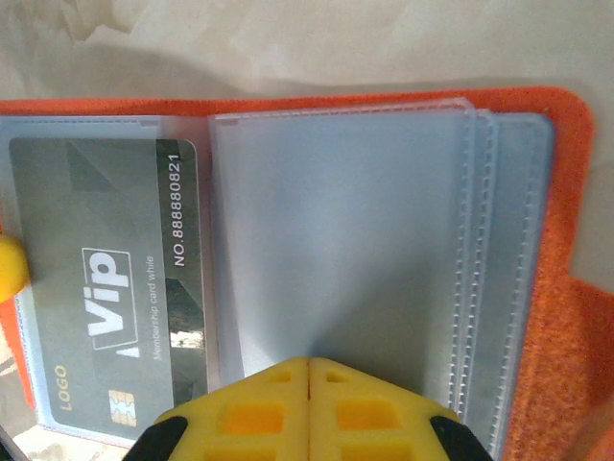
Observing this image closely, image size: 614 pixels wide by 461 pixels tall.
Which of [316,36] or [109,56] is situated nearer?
[316,36]

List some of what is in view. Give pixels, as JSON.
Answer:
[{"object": "clear sleeves", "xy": [336, 239]}]

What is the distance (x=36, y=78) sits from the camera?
0.500ft

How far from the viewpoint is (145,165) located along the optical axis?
0.089 metres

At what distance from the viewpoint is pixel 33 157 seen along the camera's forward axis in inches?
3.76

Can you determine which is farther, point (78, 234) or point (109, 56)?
point (109, 56)

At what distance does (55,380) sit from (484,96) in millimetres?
131

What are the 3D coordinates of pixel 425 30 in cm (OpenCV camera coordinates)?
(2.2, -3.7, 6.8)

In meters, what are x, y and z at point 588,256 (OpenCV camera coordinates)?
(0.046, 0.004, 0.061)

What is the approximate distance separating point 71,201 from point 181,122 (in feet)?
0.121

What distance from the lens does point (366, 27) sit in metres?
0.074

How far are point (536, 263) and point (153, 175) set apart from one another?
0.082 metres

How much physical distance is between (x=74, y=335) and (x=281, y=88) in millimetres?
87

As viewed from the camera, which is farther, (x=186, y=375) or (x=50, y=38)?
(x=50, y=38)

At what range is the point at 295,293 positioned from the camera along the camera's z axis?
0.087 metres

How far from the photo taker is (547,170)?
0.061 meters

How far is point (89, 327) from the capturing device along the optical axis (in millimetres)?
103

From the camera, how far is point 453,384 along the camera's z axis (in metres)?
0.076
